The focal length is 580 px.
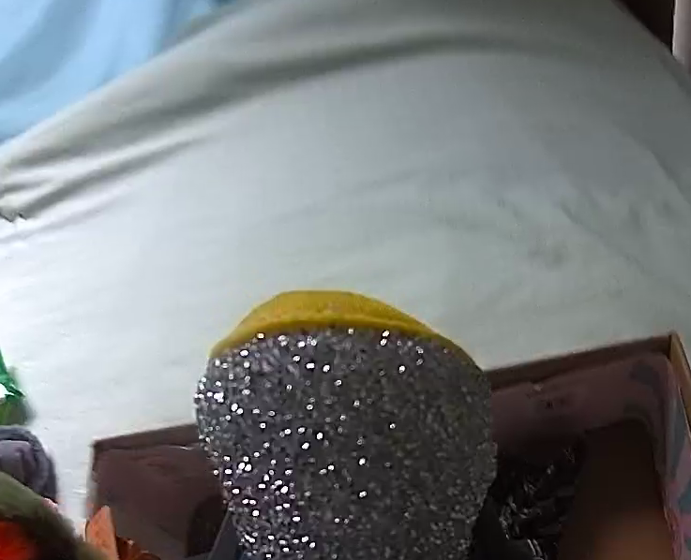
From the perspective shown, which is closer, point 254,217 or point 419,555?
point 419,555

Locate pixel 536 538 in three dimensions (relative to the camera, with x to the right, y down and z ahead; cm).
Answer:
(9.1, 11.9, 24.0)

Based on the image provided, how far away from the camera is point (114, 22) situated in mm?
879

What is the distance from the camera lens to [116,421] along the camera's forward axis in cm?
42.5

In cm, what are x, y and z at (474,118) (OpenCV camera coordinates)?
(10.5, -13.6, 45.7)

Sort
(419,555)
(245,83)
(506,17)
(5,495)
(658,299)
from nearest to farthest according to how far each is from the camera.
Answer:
(419,555) < (5,495) < (658,299) < (506,17) < (245,83)

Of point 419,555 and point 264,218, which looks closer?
point 419,555

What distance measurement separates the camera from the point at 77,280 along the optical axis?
53.4 cm

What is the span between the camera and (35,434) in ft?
1.482

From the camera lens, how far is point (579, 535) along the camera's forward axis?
26.4 centimetres

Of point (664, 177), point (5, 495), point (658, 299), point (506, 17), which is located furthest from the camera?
point (506, 17)

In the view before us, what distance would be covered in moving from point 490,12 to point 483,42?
0.043 metres

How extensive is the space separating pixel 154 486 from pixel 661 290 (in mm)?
336

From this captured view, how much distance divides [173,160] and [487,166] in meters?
0.319

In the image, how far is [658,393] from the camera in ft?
0.786

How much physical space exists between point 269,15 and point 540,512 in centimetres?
55.7

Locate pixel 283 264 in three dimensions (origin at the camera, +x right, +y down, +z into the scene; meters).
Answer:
(-0.048, -0.012, 0.445)

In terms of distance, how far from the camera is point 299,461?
0.273 ft

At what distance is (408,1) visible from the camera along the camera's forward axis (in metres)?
0.540

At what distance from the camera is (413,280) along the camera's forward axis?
39.5 cm

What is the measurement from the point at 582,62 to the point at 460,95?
0.114 meters

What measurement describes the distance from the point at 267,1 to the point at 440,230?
38.5cm

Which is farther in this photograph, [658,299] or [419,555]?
[658,299]
